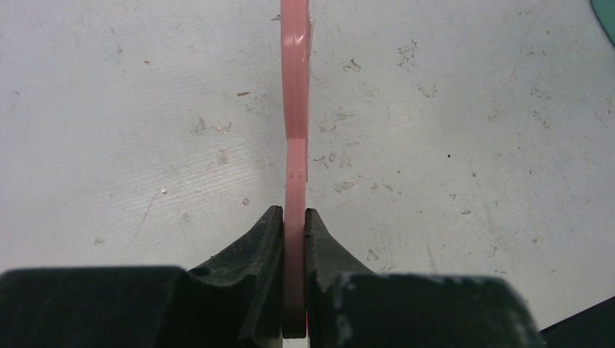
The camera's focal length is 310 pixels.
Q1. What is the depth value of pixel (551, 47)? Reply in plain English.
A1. Somewhere near 39.8 cm.

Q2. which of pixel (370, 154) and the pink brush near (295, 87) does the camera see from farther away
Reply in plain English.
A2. Pixel (370, 154) is the more distant one.

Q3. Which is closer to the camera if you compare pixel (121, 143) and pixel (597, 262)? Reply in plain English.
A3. Closer: pixel (121, 143)

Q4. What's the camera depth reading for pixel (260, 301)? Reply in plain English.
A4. 6.3 cm, roughly.

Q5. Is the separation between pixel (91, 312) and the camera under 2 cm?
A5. No

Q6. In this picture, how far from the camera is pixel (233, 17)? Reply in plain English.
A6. 32.7 cm or so.

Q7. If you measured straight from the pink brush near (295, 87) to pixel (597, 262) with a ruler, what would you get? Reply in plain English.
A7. It's about 46.4 cm.

